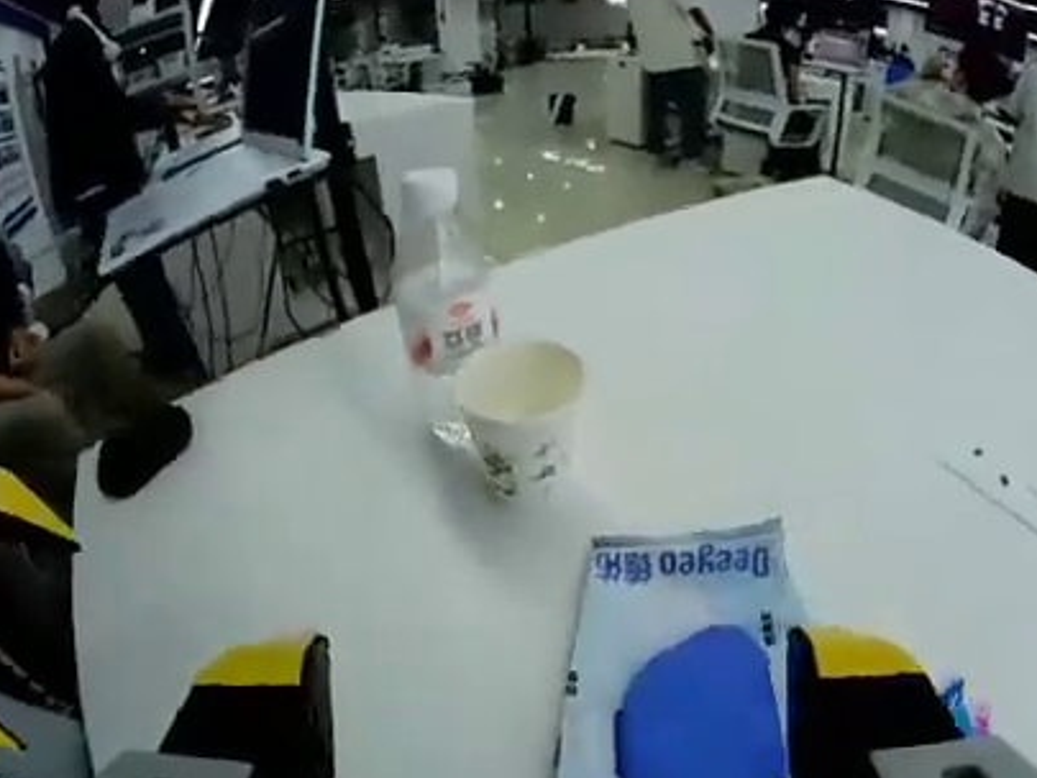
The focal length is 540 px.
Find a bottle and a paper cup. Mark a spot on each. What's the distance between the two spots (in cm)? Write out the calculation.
Bottle: pixel (439, 272), depth ≈ 28.3 cm
Paper cup: pixel (521, 392), depth ≈ 28.7 cm
Gap across the image ≈ 7.9 cm
Depth gap = 28.7 - 28.3 = 0.4 cm
Distance = √(gap across the image² + depth gap²) = √(7.9² + 0.4²) = 7.9 cm
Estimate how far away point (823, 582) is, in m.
0.264
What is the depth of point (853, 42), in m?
2.318
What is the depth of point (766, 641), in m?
0.232
